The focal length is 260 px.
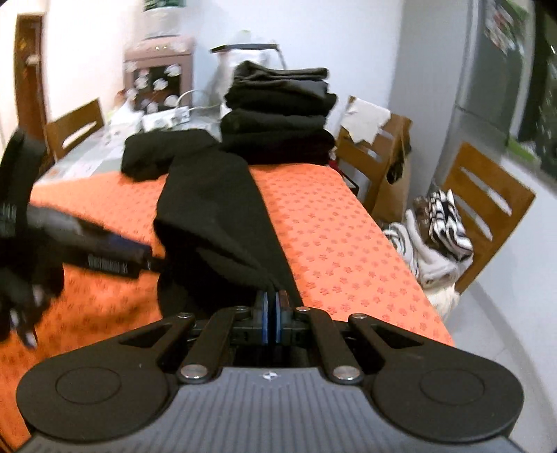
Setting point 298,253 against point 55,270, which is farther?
point 298,253

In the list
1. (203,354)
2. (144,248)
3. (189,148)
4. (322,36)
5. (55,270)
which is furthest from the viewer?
(322,36)

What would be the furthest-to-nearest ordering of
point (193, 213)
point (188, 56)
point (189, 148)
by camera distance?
point (188, 56)
point (189, 148)
point (193, 213)

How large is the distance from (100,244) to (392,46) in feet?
5.091

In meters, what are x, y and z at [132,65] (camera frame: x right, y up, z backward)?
(-0.527, 0.637, -0.711)

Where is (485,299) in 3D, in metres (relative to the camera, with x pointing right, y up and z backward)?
(1.364, -0.410, -1.199)

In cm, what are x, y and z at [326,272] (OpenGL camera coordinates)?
(7.0, -4.9, -32.8)

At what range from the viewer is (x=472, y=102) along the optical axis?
753 mm

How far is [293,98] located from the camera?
19.63 inches

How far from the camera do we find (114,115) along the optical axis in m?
0.679

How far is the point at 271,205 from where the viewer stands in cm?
44.5

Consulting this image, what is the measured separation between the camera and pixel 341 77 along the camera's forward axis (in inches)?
43.70

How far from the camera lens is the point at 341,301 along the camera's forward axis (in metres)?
0.290

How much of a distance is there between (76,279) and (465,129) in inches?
53.20

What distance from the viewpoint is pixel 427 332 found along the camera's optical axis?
0.833ft

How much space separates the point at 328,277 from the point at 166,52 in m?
0.951

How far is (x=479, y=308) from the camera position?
3.859ft

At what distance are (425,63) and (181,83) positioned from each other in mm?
1118

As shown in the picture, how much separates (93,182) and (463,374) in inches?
25.18

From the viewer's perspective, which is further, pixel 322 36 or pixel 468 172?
pixel 322 36

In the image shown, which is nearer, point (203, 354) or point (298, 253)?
point (203, 354)

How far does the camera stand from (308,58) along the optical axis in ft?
3.358

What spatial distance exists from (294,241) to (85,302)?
29.7 centimetres
